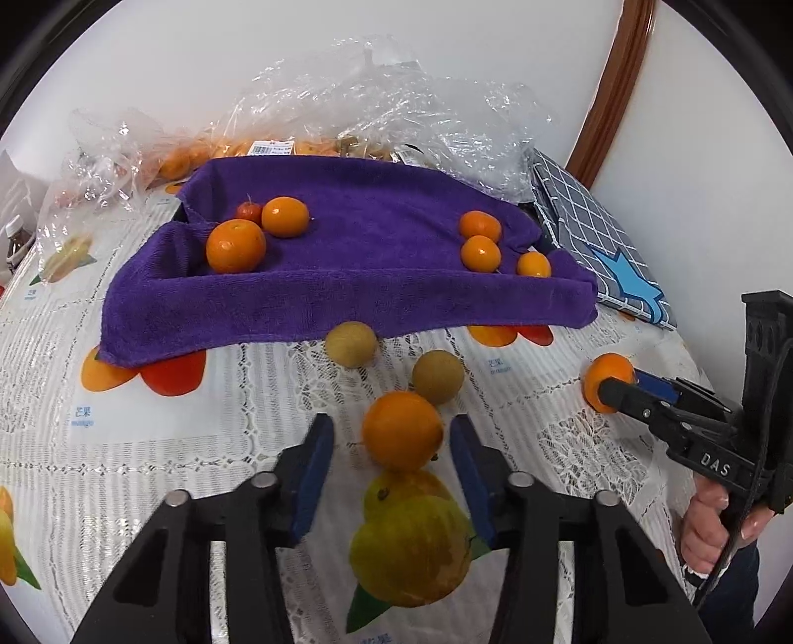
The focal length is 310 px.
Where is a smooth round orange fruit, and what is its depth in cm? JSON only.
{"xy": [403, 428], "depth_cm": 11.2}
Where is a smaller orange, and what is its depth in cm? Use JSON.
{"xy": [480, 253], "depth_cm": 22.6}
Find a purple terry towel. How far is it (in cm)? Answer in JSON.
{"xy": [375, 258], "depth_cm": 22.1}
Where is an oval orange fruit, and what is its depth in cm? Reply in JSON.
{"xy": [609, 365], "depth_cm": 16.9}
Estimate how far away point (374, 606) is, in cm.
8.4
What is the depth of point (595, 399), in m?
0.173
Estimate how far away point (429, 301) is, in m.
0.175
